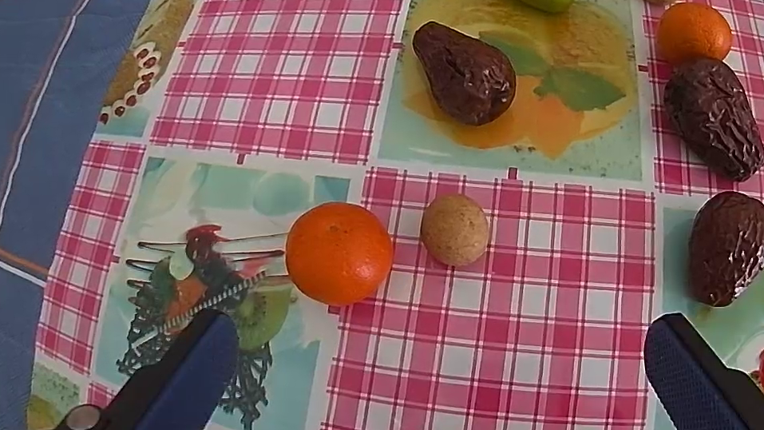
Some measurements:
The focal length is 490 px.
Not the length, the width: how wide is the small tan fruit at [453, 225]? 2.4 centimeters
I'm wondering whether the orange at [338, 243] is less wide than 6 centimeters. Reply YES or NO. YES
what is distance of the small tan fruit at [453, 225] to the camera 17.0 centimeters
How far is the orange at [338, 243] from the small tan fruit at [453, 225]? 4.0 centimeters
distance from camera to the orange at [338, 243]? 16.4 centimeters
